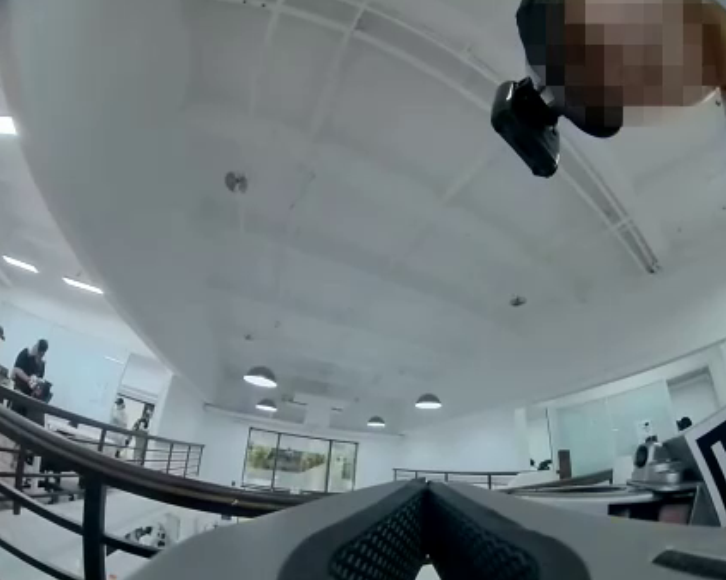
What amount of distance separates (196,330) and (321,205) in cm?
338.7

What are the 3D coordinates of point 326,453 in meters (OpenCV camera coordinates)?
(-1.185, 4.349, 6.282)

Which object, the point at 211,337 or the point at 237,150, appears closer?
the point at 237,150

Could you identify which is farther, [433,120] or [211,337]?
[211,337]

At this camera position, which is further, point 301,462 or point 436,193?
point 301,462

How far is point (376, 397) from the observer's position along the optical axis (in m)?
7.151

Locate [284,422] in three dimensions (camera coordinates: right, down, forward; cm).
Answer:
(-236.8, 357.9, 675.6)

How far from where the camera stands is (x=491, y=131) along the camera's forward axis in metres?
2.027

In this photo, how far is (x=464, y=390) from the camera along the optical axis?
207.53 inches

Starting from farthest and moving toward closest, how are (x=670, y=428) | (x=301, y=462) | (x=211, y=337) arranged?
(x=301, y=462) > (x=211, y=337) > (x=670, y=428)

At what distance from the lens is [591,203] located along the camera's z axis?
1.985 metres

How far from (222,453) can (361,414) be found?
4.094 metres

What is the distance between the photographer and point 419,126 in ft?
7.192

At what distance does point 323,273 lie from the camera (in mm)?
3986

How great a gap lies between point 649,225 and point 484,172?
6.812 feet

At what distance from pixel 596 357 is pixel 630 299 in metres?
1.058

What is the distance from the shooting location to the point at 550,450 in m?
3.977

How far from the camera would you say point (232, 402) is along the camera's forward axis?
6.861 m

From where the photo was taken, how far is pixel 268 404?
20.181 feet

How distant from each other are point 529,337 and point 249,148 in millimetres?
5048

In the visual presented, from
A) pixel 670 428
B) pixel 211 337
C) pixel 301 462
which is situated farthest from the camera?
pixel 301 462

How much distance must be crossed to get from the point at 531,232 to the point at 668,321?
2.327 m

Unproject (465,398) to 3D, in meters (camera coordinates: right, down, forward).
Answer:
(2.266, 2.436, 5.145)
